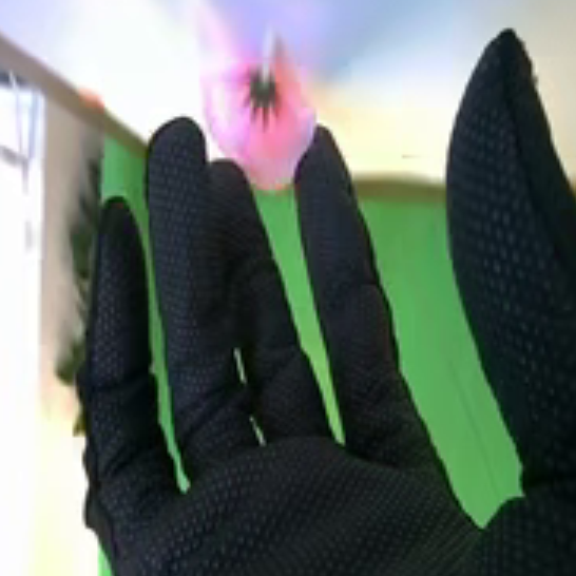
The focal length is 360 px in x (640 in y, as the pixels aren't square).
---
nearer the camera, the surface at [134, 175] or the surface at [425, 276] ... surface at [425, 276]
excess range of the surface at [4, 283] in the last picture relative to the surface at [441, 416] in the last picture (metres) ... 2.14
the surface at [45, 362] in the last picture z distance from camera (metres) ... 2.83
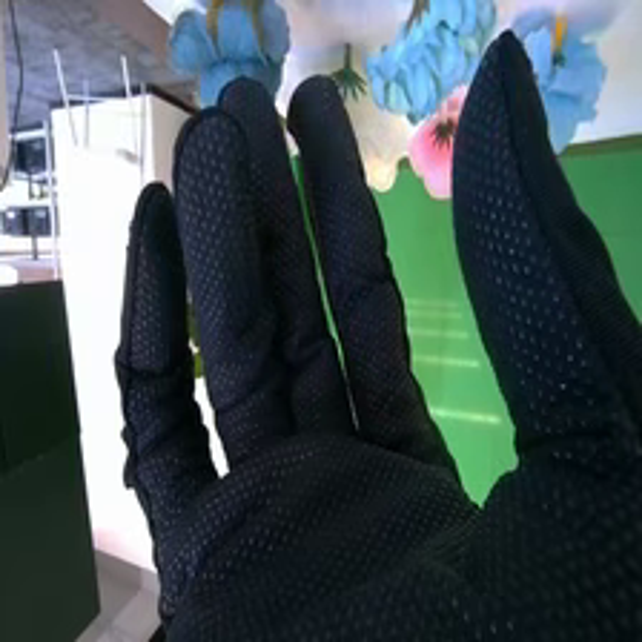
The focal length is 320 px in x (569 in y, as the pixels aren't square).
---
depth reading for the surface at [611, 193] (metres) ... 0.64
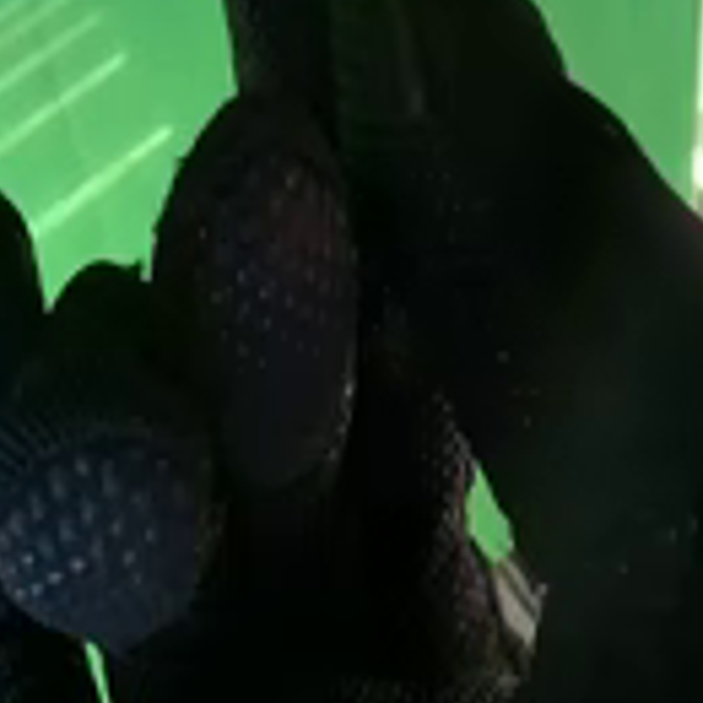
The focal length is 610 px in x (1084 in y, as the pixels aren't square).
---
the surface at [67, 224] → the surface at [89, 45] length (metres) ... 0.12
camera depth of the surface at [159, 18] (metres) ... 0.72
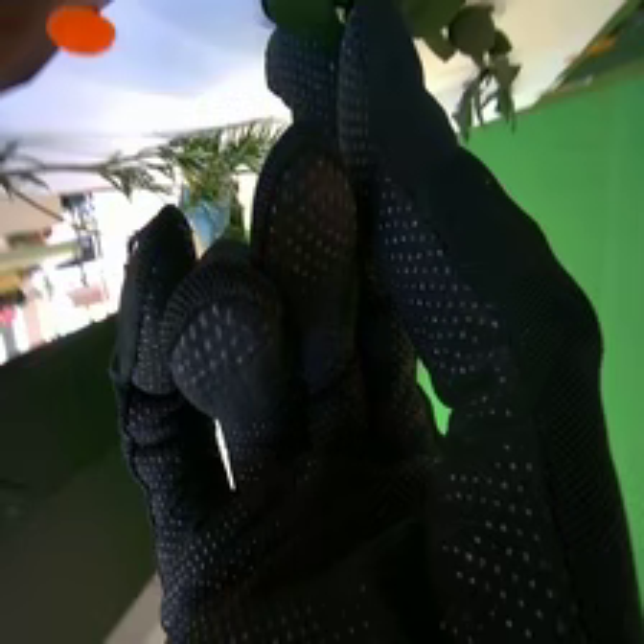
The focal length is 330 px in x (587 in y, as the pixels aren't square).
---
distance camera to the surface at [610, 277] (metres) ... 0.71
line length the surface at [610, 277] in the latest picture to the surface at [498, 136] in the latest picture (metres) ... 0.29
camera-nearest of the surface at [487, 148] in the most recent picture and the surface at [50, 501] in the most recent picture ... surface at [50, 501] in the most recent picture
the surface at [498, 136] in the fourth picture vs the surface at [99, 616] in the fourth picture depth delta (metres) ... 0.14
